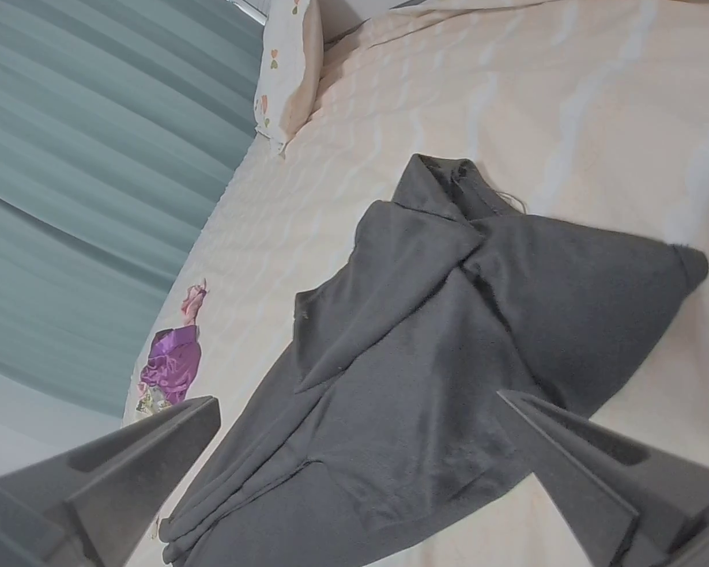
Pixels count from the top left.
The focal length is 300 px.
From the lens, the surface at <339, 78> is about 54.6 centimetres away.
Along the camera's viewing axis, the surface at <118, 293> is 159.4 centimetres out.
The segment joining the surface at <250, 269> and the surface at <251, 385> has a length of 21.4 centimetres.
